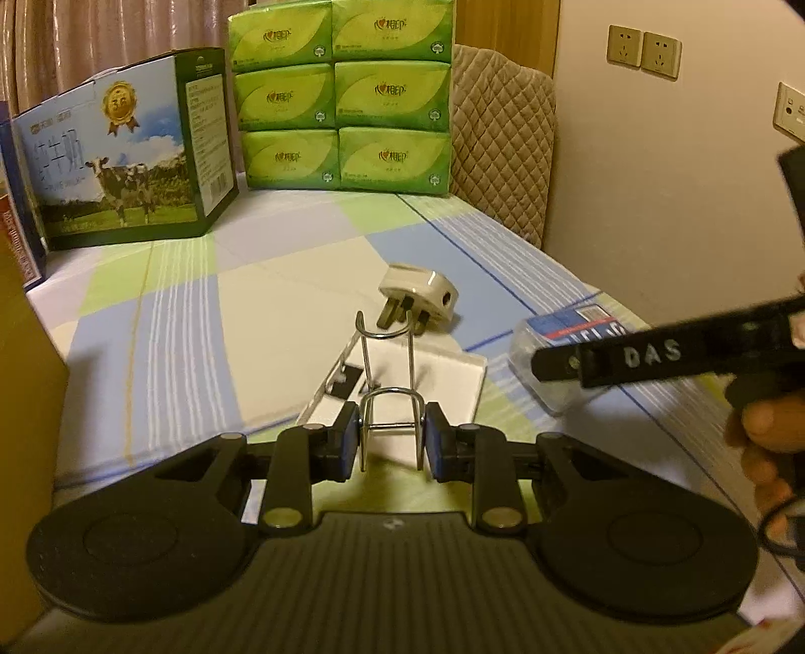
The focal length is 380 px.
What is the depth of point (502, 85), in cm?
58.2
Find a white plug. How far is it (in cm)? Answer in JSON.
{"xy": [423, 292], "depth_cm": 22.9}
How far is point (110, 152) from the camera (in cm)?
27.9
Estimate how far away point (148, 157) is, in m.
0.291
